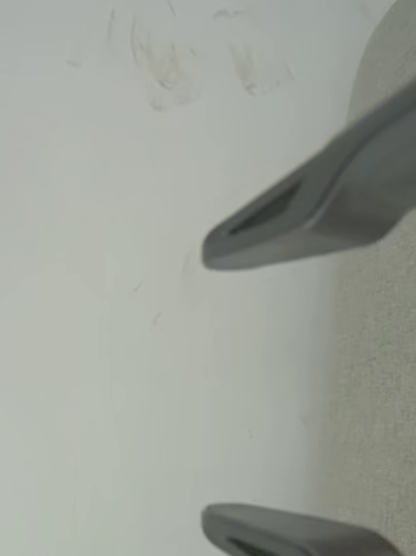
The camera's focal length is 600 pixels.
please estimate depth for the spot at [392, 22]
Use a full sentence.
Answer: The depth of the spot at [392, 22] is 52.1 cm.
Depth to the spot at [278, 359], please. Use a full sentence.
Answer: The distance from the camera to the spot at [278, 359] is 64.2 cm.
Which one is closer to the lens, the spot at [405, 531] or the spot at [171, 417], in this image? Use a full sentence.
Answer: In the depth comparison of the spot at [405, 531] and the spot at [171, 417], the closer one is the spot at [405, 531].
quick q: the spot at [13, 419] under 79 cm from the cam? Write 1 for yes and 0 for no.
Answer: 1
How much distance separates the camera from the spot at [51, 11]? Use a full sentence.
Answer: The estimated depth of the spot at [51, 11] from the camera is 56.8 cm.
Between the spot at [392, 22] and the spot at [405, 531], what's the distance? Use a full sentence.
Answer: A string stretched from the spot at [392, 22] to the spot at [405, 531] would measure 39.5 cm.
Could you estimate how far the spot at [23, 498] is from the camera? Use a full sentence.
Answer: The depth of the spot at [23, 498] is 50.3 cm.
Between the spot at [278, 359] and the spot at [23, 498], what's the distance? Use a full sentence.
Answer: Going straight from the spot at [278, 359] to the spot at [23, 498] covers 30.1 cm.
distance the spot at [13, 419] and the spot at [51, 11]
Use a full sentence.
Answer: The vector from the spot at [13, 419] to the spot at [51, 11] has a length of 36.2 cm.
